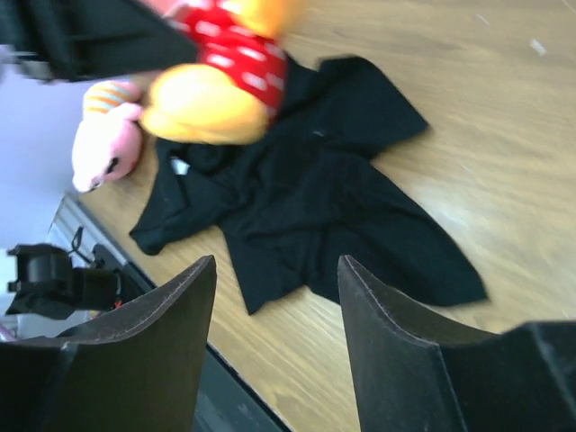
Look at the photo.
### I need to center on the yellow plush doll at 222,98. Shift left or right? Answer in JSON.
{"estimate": "left"}

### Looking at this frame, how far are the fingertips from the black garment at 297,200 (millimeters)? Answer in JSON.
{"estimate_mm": 197}

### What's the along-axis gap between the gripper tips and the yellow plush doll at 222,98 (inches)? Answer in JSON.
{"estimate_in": 4.2}

